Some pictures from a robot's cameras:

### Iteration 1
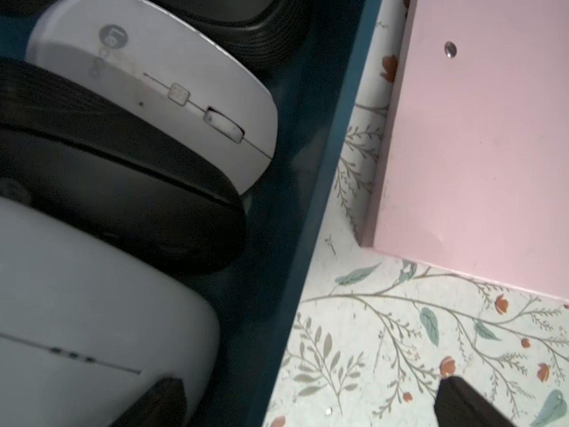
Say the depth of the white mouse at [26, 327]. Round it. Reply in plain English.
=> Looking through the camera, the white mouse at [26, 327] is about 7 centimeters away.

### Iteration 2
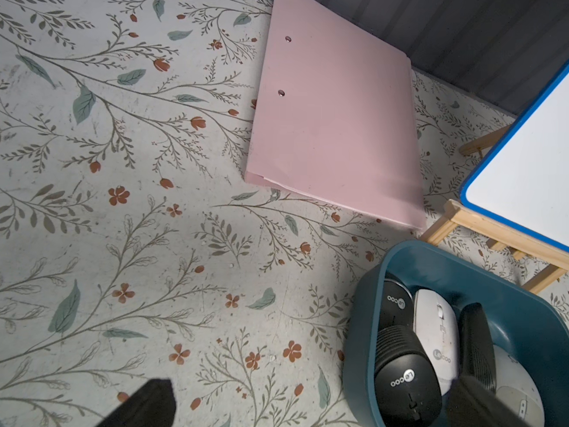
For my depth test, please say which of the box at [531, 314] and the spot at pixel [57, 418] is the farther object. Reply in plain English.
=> Between the box at [531, 314] and the spot at pixel [57, 418], the object deeper in the scene is the box at [531, 314].
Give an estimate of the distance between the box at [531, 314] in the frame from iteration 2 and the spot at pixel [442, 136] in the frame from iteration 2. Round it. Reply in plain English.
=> The segment joining the box at [531, 314] in the frame from iteration 2 and the spot at pixel [442, 136] in the frame from iteration 2 has a length of 27 centimeters.

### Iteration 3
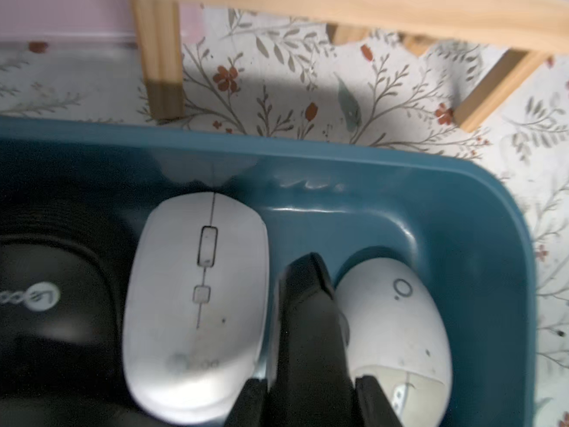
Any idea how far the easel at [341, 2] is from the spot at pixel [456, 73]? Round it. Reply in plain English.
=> A string stretched from the easel at [341, 2] to the spot at pixel [456, 73] would measure 15 centimeters.
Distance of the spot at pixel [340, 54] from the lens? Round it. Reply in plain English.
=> The spot at pixel [340, 54] lies at roughly 17 centimeters from the camera.
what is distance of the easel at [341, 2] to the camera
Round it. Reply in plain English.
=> Looking through the camera, the easel at [341, 2] is about 8 centimeters away.
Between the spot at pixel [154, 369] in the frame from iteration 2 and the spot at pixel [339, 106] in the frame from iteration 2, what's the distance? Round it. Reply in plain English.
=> Taking depth into account, the spot at pixel [154, 369] in the frame from iteration 2 and the spot at pixel [339, 106] in the frame from iteration 2 are 33 centimeters apart.
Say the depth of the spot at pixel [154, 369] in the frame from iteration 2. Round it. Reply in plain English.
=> Along the camera's viewing axis, the spot at pixel [154, 369] in the frame from iteration 2 is 22 centimeters out.
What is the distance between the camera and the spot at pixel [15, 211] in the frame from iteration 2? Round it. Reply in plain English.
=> The spot at pixel [15, 211] in the frame from iteration 2 has a depth from the camera of 24 centimeters.
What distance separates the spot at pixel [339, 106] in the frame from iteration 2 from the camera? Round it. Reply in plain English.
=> From the lens, the spot at pixel [339, 106] in the frame from iteration 2 is about 37 centimeters away.
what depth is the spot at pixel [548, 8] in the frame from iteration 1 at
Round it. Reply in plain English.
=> Relative to the camera, the spot at pixel [548, 8] in the frame from iteration 1 sits at a depth of 18 centimeters.
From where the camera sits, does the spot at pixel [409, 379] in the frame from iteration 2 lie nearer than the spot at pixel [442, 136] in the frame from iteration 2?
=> yes
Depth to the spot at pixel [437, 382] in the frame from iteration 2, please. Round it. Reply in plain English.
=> The estimated depth of the spot at pixel [437, 382] in the frame from iteration 2 from the camera is 23 centimeters.
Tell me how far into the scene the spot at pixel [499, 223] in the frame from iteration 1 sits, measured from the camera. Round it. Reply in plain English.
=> The camera sees the spot at pixel [499, 223] in the frame from iteration 1 at a depth of 16 centimeters.
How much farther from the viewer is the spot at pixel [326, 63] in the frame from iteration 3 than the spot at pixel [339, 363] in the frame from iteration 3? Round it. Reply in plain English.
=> The depth of the spot at pixel [326, 63] in the frame from iteration 3 exceeds that of the spot at pixel [339, 363] in the frame from iteration 3 by 9 centimeters.
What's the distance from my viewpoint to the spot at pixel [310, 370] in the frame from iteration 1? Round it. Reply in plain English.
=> The distance from the camera to the spot at pixel [310, 370] in the frame from iteration 1 comes out to 15 centimeters.
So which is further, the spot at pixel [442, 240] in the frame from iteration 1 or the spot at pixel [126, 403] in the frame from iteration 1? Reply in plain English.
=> Between the spot at pixel [442, 240] in the frame from iteration 1 and the spot at pixel [126, 403] in the frame from iteration 1, the greater distance from the camera belongs to the spot at pixel [442, 240] in the frame from iteration 1.
